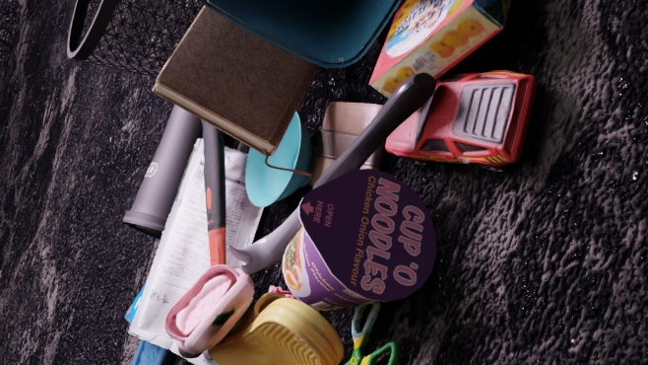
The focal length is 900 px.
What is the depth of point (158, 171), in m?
1.19
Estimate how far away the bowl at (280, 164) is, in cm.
104.4
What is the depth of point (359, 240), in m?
0.78
